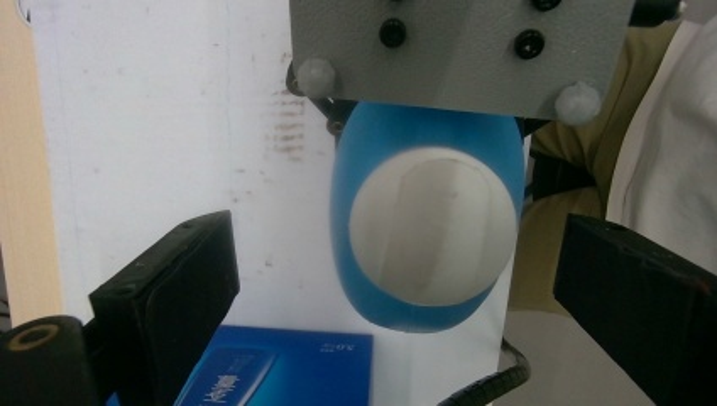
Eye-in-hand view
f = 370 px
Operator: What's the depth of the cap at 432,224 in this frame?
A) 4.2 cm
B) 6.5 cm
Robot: B) 6.5 cm
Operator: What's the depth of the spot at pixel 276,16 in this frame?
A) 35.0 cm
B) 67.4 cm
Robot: A) 35.0 cm
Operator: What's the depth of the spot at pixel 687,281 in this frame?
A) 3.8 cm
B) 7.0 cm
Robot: B) 7.0 cm
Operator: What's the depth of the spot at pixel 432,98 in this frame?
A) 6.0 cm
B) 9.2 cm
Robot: A) 6.0 cm
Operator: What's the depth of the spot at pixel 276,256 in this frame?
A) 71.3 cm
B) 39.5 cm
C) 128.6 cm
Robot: B) 39.5 cm
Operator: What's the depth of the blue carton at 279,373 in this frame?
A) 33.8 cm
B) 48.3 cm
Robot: A) 33.8 cm
